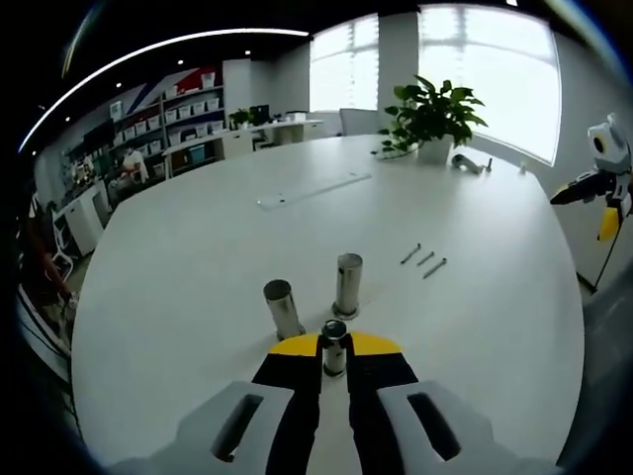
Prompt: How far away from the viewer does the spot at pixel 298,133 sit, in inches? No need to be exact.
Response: 115

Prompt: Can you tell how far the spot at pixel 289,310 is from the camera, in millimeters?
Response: 142

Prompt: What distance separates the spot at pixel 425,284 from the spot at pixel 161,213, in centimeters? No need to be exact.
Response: 56

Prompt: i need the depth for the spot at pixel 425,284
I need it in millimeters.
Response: 222

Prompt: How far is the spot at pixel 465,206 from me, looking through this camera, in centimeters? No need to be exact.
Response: 40

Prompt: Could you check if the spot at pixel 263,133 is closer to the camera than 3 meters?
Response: no

